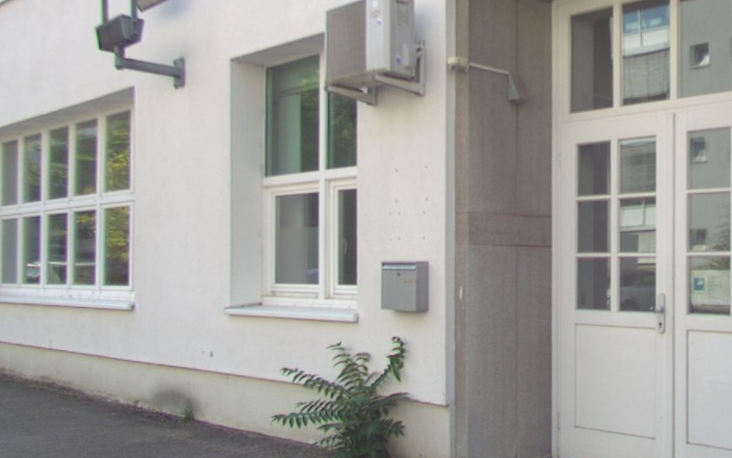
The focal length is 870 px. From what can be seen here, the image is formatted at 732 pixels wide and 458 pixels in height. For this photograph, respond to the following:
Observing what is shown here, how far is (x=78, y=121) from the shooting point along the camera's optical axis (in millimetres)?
11086

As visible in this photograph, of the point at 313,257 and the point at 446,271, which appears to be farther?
the point at 313,257

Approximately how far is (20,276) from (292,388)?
7.50 metres

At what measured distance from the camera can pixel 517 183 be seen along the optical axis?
19.2ft

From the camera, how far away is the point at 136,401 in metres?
9.13

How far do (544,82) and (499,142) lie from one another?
636 mm

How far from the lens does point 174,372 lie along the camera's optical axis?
8.51 m

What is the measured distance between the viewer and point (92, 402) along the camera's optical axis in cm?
970

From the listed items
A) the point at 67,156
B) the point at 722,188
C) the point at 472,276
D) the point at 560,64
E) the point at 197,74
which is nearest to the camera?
the point at 722,188

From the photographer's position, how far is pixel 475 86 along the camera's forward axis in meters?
5.69

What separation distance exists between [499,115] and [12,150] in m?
9.45

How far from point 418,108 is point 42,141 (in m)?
7.36

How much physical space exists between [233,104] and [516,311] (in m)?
3.31

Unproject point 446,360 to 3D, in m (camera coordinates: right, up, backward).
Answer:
(0.54, -0.83, -5.65)

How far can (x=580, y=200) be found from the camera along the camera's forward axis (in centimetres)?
592

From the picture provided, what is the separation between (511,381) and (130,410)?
15.2 ft

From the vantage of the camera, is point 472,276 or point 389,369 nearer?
point 472,276

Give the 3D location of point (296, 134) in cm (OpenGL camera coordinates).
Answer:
(-59, 83, -814)

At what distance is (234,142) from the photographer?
25.7 feet

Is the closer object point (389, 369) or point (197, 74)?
point (389, 369)

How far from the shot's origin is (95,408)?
9.27 meters

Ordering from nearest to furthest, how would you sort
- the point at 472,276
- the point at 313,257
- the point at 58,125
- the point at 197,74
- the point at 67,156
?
the point at 472,276, the point at 313,257, the point at 197,74, the point at 58,125, the point at 67,156

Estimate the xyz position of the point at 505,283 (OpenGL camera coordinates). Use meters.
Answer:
(0.95, -0.36, -5.80)
